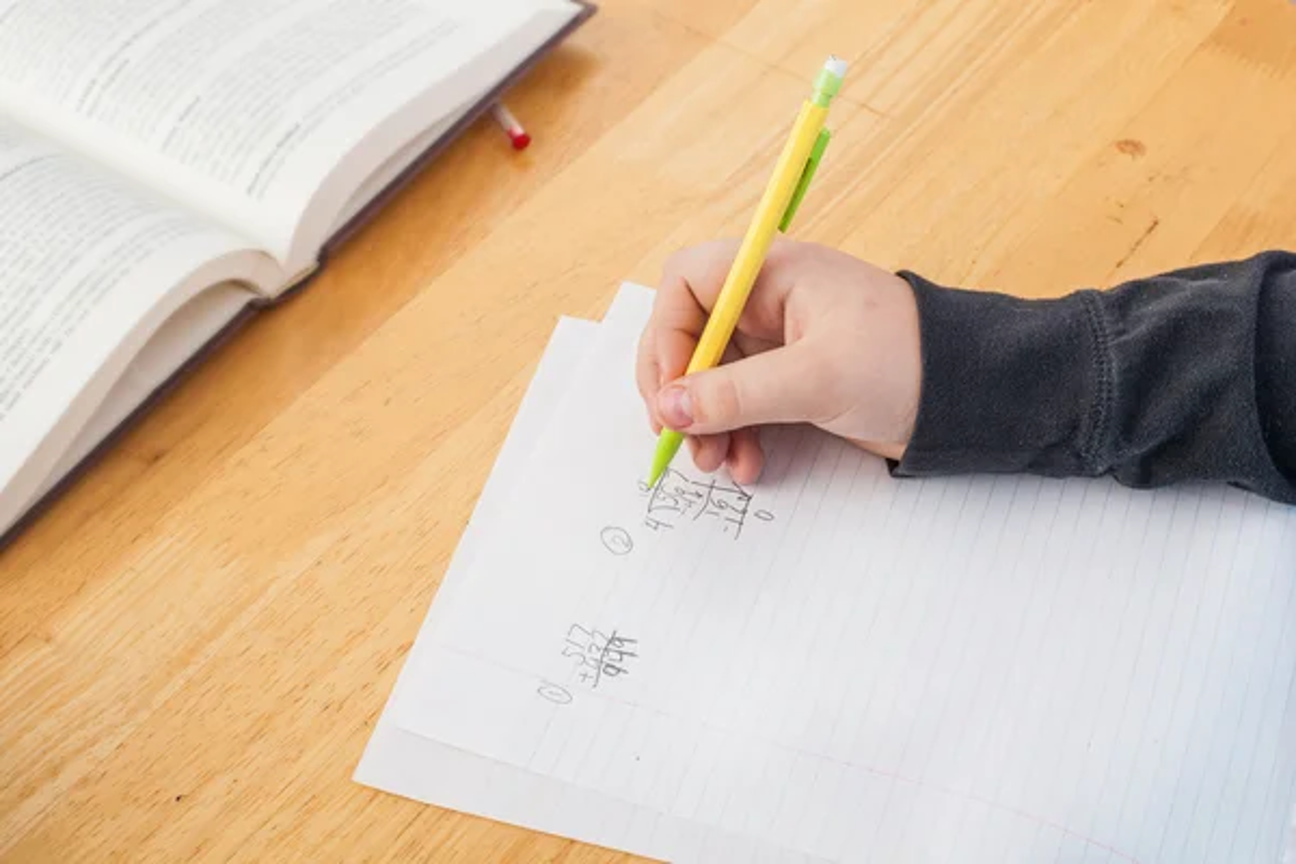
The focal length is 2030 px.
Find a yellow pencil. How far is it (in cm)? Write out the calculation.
Position in the image: (761, 238)
Endpoints: (649, 484), (843, 61)
Apparent size = sqrt((843 - 649)^2 + (484 - 61)^2) = 465 px
True size ≈ 13.5 cm
Distance = focal length * true size / apparent size = 2030 * 13.5 / 465 = 58.9 cm
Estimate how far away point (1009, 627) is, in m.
0.590
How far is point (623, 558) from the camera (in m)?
0.607
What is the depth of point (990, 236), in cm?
68.1
